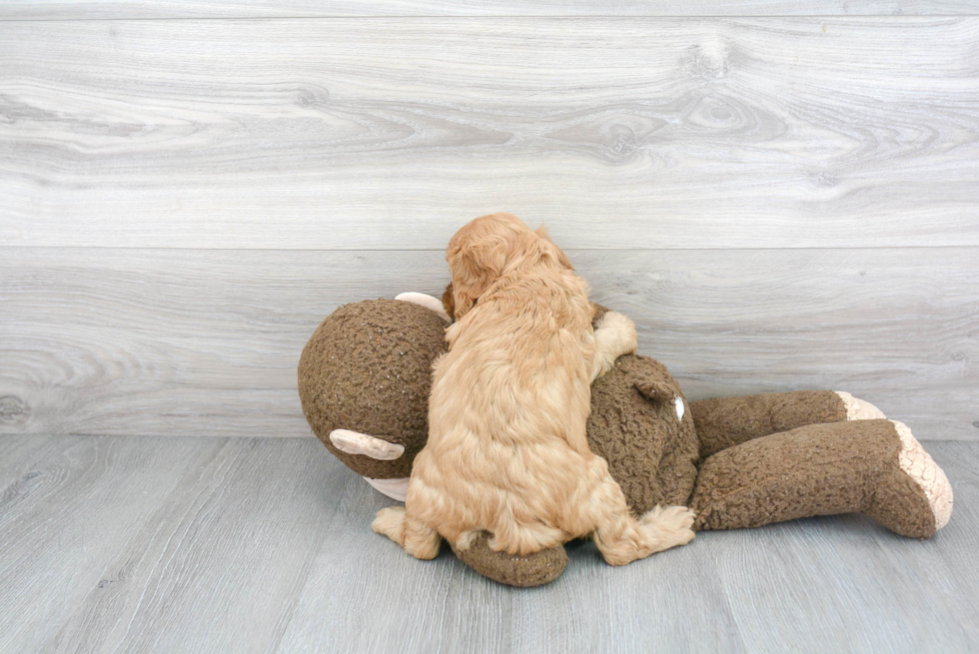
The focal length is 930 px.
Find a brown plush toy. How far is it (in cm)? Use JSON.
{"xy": [628, 433], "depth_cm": 85.7}
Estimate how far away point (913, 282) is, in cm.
98.8
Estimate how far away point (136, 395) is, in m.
1.099
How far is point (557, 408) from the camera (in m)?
0.801
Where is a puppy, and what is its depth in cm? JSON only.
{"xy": [521, 411], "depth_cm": 78.9}
